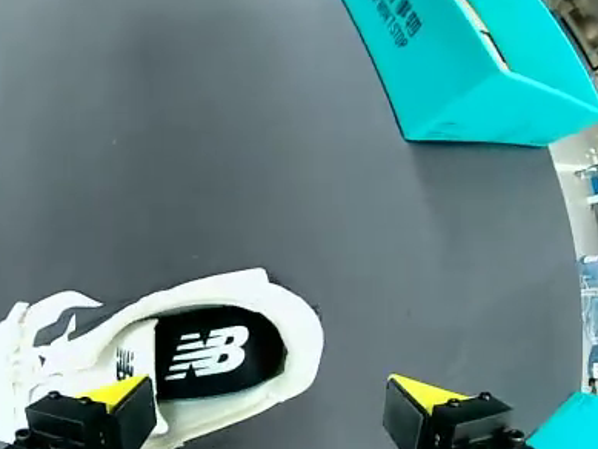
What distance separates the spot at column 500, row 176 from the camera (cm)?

The camera is 34.8 centimeters from the spot at column 500, row 176.

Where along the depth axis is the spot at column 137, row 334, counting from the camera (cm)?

13.8 centimeters or so.

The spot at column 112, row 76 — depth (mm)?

That's 250 millimeters.

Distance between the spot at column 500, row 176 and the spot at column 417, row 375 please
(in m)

Around 0.261 meters, point to point.

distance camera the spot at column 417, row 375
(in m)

Roughly 0.265 meters.

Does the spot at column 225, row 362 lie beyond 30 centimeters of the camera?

no

